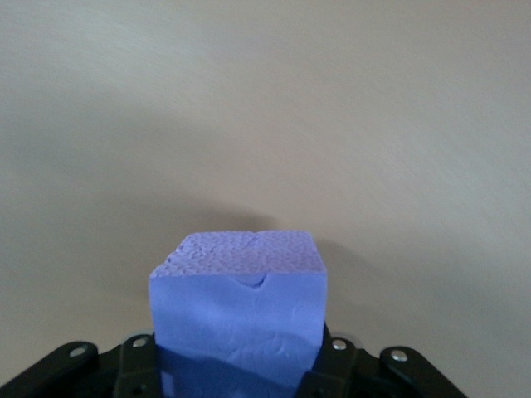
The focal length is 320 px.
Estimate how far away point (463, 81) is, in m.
0.180
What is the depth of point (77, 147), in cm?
19.5
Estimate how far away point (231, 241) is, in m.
0.150
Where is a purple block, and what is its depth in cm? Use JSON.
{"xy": [238, 298], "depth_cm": 10.8}
